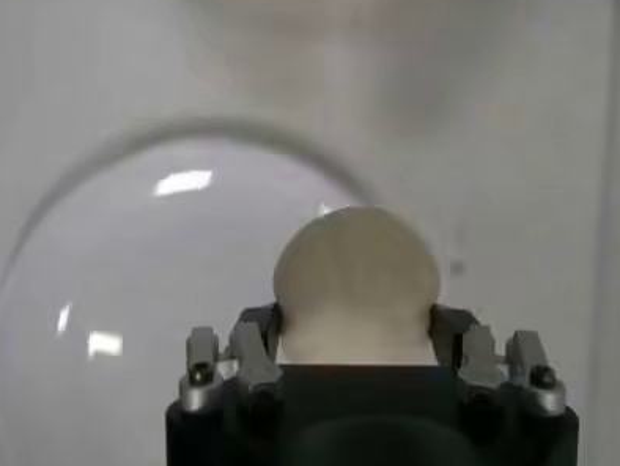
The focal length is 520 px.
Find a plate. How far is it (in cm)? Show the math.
Position in the image: (120, 296)
Edges: (28, 454), (247, 142)
Apparent size = √((247 − 28)² + (454 − 142)²) = 381 px
True size ≈ 27.8 cm
Distance from the camera = focal length × true size / apparent size = 520 × 27.8 / 381 = 37.9 cm
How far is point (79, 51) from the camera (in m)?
0.41
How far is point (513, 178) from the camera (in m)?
0.48
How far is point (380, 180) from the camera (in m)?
0.45
